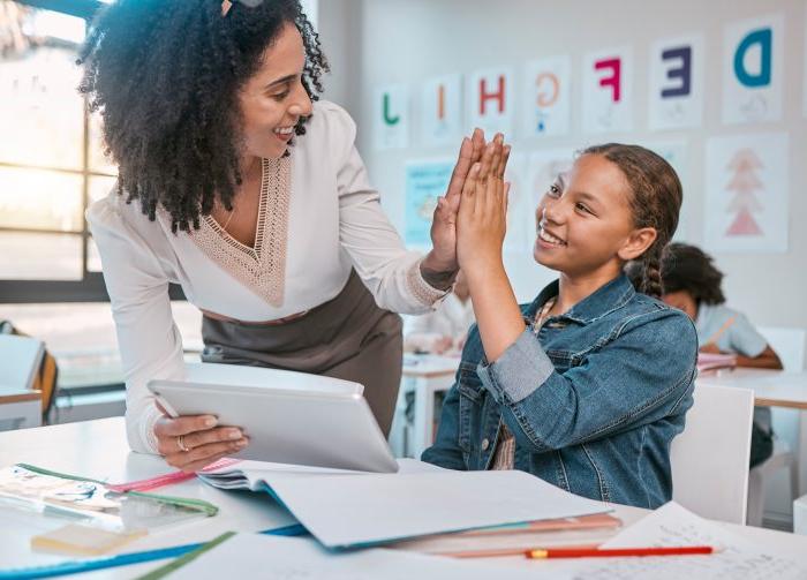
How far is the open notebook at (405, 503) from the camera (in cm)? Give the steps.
Opposite edges: (202, 475), (608, 508)
Real size parallel to the image plane ≈ 37.8 cm
Size in the image = √((608 - 202)² + (508 - 475)²) = 407 px
Focal length ≈ 810 px
Distance = focal length · real size / size in the image = 810 · 37.8 / 407 = 75.2 cm
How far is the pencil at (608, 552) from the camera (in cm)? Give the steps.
Opposite edges: (524, 552), (714, 551)
Real size parallel to the image plane ≈ 15.9 cm
Size in the image = √((714 - 524)² + (552 - 551)²) = 190 px
Distance = focal length · real size / size in the image = 810 · 15.9 / 190 = 67.8 cm
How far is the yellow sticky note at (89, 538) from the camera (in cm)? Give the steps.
Opposite edges: (31, 546), (146, 533)
Real size parallel to the image plane ≈ 10.0 cm
Size in the image = √((146 - 31)² + (546 - 533)²) = 116 px
Distance = focal length · real size / size in the image = 810 · 10.0 / 116 = 69.8 cm
